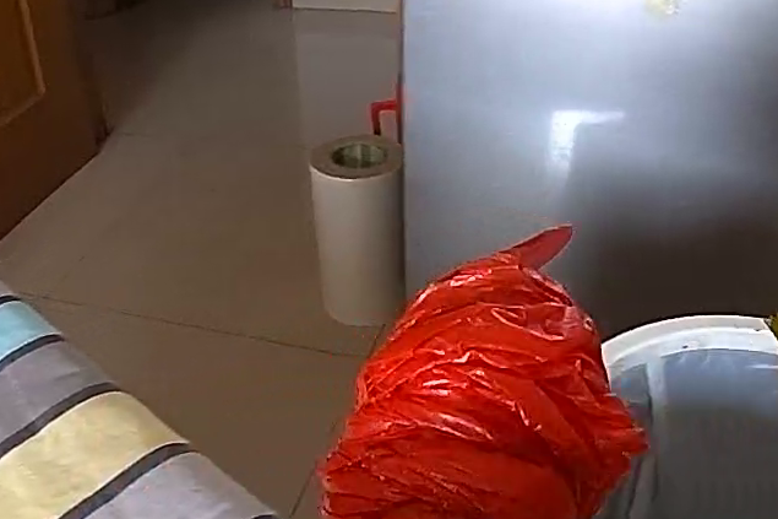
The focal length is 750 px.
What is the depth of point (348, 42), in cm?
206.1
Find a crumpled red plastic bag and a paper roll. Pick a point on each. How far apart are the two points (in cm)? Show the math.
Crumpled red plastic bag: pixel (455, 496), depth ≈ 10.7 cm
Paper roll: pixel (354, 226), depth ≈ 97.7 cm
Gap in the image plane ≈ 24.3 cm
Depth gap = 97.7 − 10.7 = 87.0 cm
Total distance = √(gap in the image plane² + depth gap²) = √(24.3² + 87.0²) = 90.3 cm
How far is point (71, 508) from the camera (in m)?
0.244
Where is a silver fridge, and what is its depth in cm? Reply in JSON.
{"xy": [676, 4], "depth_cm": 55.4}
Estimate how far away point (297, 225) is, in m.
1.306
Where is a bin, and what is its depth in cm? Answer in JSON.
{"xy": [640, 350], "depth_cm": 37.8}
